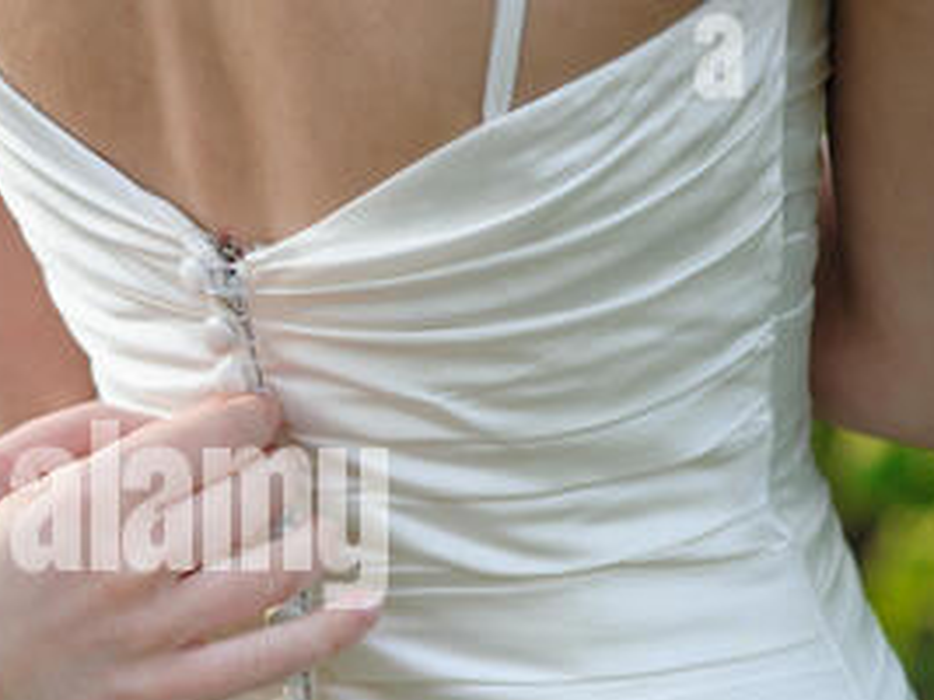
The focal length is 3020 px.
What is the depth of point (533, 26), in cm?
74.1
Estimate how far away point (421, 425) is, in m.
0.80
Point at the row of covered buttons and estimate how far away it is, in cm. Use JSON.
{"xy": [295, 698], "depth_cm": 83.6}
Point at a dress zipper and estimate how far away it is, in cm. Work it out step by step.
Position in the image: (239, 302)
Endpoints: (225, 232), (260, 390)
Apparent size = sqrt((260 - 225)^2 + (390 - 232)^2) = 162 px
True size ≈ 4.3 cm
Depth = focal length * true size / apparent size = 3020 * 4.3 / 162 = 80.2 cm
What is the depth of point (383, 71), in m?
0.75
